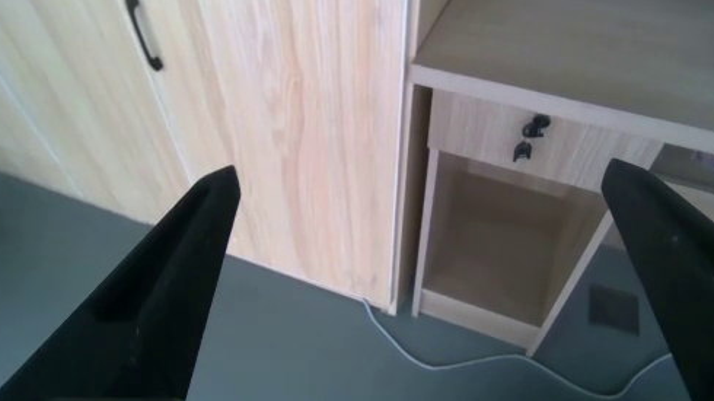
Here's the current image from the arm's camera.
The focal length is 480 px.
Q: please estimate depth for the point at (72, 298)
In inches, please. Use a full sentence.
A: From the viewpoint of this photo, the point at (72, 298) is 44.3 inches away.
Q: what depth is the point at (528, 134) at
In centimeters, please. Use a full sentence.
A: From the lens, the point at (528, 134) is about 59.5 centimeters away.
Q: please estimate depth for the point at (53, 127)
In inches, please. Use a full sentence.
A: The point at (53, 127) lies at roughly 40.0 inches from the camera.
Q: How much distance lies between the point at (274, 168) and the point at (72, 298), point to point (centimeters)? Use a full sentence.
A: As the crow flies, the point at (274, 168) to the point at (72, 298) is 65.3 centimeters.
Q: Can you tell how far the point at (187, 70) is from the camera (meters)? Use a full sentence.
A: Seen from the camera, the point at (187, 70) lies at a depth of 0.745 meters.
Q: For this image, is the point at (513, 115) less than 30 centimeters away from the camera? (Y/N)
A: N
